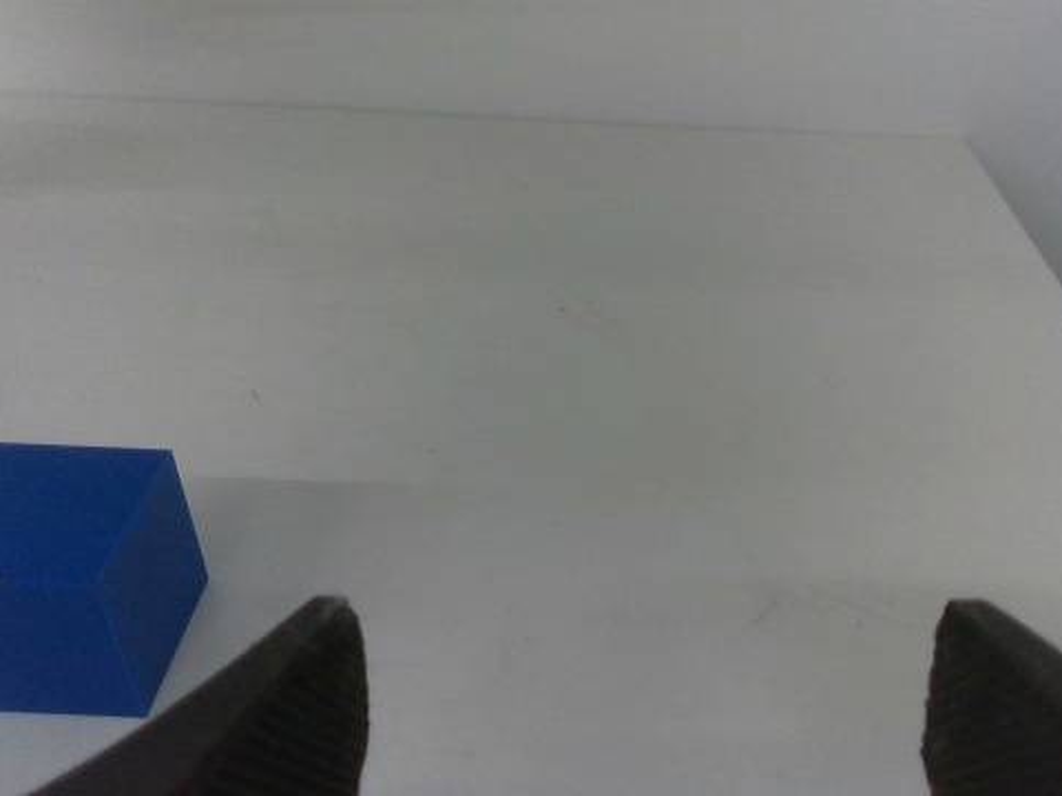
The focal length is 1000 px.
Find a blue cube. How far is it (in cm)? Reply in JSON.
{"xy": [54, 580], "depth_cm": 23.8}
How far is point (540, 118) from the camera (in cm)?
61.7
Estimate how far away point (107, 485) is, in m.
0.264
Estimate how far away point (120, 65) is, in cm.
60.5
